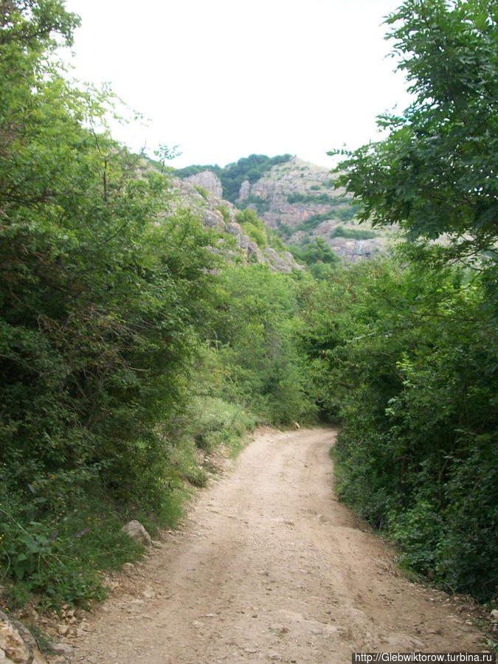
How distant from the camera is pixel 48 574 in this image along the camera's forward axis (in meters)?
4.96

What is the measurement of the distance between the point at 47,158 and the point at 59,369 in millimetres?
2412

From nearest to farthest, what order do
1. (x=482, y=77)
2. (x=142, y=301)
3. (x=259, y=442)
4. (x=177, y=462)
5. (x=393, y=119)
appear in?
(x=482, y=77) < (x=393, y=119) < (x=142, y=301) < (x=177, y=462) < (x=259, y=442)

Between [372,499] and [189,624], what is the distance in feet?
23.9

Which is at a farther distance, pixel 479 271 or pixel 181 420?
pixel 181 420

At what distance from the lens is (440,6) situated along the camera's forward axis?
177 inches

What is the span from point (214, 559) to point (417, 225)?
571 centimetres

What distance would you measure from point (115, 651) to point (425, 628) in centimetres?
326

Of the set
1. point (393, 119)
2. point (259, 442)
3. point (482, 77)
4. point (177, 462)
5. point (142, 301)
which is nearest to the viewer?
point (482, 77)

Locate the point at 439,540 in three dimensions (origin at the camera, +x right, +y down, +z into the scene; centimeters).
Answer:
(292, 319, 777)

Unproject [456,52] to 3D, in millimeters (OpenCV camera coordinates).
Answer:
(1770, -2391, 4328)

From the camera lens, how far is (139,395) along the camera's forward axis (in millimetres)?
8492

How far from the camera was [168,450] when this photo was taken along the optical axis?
33.6 feet

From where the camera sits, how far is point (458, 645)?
5.03 metres

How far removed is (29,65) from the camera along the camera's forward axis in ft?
23.0

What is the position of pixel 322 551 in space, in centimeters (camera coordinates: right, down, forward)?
(121, 361, 834)

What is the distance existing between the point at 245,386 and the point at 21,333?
26.8 metres

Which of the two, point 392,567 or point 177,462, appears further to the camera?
point 177,462

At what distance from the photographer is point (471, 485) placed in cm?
755

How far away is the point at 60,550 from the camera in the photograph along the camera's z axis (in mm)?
5332

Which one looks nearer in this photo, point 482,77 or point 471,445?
point 482,77

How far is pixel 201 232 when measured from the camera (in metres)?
9.16

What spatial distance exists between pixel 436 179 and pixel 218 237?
17.7 ft
